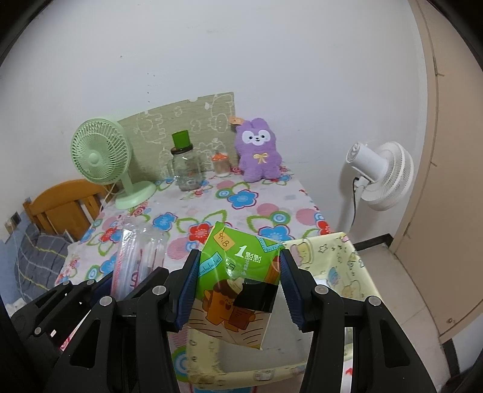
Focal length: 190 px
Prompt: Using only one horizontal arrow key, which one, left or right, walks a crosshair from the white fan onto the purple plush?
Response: left

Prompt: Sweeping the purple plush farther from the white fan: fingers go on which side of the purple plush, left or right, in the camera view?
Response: right

